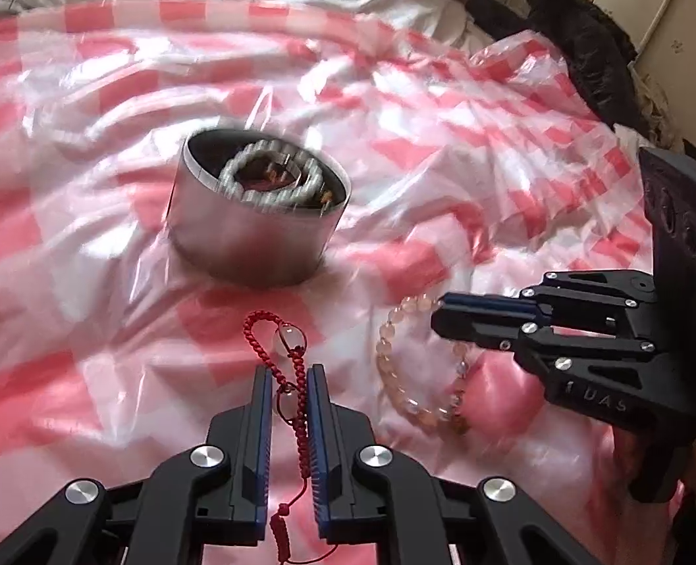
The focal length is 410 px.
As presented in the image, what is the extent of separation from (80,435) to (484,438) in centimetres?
19.9

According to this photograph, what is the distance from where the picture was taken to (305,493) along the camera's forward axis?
0.510 feet

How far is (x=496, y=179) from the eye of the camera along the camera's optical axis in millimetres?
388

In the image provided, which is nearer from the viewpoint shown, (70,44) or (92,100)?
(92,100)

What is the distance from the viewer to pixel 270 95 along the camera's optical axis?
346mm

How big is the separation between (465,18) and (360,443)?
1.135 meters

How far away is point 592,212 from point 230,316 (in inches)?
20.52

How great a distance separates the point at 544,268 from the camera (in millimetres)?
337

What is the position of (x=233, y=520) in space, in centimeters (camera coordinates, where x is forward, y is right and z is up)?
(6.5, -2.0, -4.5)

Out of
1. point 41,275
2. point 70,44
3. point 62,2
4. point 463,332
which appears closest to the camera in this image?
point 41,275

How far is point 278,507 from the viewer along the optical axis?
0.483 feet

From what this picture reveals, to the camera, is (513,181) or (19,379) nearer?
(19,379)

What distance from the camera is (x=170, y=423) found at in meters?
0.143

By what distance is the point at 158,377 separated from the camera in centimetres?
15.4

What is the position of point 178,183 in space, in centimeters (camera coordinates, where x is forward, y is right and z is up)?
(19.6, -8.8, 5.2)

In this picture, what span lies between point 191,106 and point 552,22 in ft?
3.225

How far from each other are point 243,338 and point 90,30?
39.3 cm

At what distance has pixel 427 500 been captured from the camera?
0.069 m

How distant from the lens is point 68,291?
15.4cm

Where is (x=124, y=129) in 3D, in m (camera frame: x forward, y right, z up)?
(0.231, -0.148, 0.105)

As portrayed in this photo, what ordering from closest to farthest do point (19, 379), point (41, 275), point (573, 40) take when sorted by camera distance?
point (19, 379)
point (41, 275)
point (573, 40)

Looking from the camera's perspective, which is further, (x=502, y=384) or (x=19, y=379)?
(x=502, y=384)

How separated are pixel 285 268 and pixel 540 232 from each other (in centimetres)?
30.3
